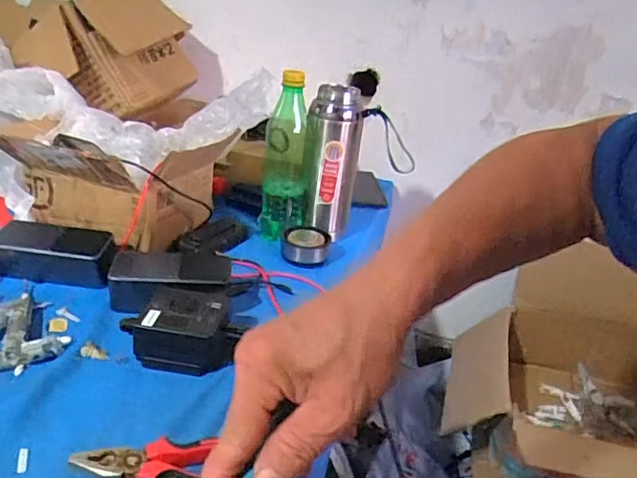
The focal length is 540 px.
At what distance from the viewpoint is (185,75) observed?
1000 millimetres

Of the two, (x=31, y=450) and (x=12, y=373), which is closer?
(x=31, y=450)

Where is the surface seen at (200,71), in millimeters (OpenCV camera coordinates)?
(-225, -319, 1028)

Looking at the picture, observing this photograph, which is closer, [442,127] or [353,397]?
[353,397]

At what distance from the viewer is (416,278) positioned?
0.29 meters

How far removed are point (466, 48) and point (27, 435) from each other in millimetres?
886

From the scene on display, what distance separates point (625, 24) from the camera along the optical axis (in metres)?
0.98

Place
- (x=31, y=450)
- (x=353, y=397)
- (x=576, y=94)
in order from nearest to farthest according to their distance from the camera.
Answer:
(x=353, y=397) → (x=31, y=450) → (x=576, y=94)

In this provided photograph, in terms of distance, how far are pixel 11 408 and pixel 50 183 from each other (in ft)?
1.03

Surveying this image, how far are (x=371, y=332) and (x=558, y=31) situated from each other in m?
0.89

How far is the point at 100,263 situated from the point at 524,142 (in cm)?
46.1

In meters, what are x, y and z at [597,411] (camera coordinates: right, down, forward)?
(0.528, 0.327, 1.027)

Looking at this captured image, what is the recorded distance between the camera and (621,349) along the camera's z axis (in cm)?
104.3

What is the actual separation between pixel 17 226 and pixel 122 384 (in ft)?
0.88

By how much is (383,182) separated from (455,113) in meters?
0.20

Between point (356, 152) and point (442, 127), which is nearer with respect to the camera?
point (356, 152)

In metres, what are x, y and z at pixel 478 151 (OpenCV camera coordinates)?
(0.321, -0.175, 1.084)

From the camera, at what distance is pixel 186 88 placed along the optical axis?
1015mm

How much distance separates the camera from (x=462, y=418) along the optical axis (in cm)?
87.7

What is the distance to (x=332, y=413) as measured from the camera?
0.26 meters

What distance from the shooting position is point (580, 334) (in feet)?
3.42

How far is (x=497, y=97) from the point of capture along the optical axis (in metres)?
1.02

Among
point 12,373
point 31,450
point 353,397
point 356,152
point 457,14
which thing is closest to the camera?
point 353,397
